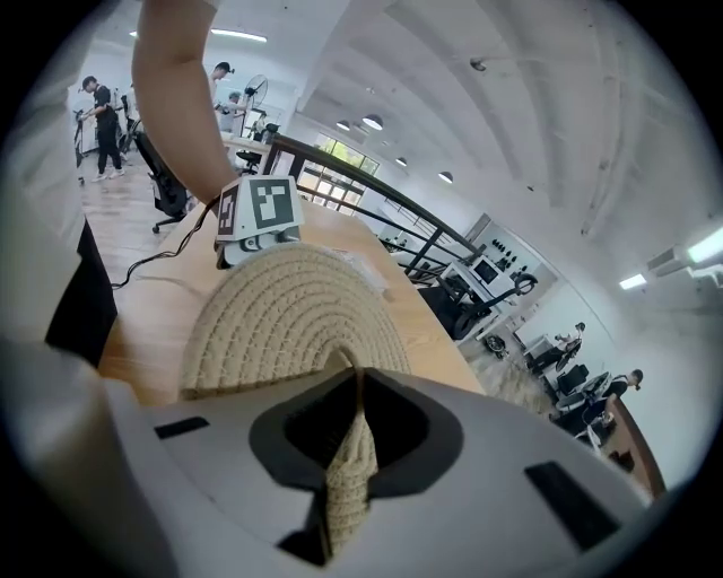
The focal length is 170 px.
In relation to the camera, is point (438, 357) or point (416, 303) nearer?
point (438, 357)

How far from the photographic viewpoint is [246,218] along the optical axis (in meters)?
0.147

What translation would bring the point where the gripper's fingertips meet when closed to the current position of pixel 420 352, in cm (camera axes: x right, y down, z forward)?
(16.2, 12.0, 29.9)

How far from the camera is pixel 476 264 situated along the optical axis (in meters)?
1.723

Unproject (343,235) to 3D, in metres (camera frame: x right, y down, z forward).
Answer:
(-0.072, -0.221, 0.738)

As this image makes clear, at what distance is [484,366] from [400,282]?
7.709 feet

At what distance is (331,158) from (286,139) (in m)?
0.273

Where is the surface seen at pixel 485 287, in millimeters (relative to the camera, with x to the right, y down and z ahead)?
(1337, 24, 1585)

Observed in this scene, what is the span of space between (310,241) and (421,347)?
47.7 cm

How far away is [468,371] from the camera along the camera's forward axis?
1.429ft

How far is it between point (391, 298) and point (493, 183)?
6.417 meters

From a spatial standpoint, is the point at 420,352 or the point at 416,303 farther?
the point at 416,303

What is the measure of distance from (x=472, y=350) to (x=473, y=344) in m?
0.187

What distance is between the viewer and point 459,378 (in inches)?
15.63

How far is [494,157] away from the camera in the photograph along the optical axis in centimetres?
341.1

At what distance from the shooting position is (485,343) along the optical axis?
2.474 m

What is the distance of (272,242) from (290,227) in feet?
0.093

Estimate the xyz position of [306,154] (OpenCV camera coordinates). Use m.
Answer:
(-0.289, -0.709, 0.766)

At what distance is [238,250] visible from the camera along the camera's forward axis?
16.8cm

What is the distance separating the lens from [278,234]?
0.629ft

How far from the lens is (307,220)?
0.681 metres

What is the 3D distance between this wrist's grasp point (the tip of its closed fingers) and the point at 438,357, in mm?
416
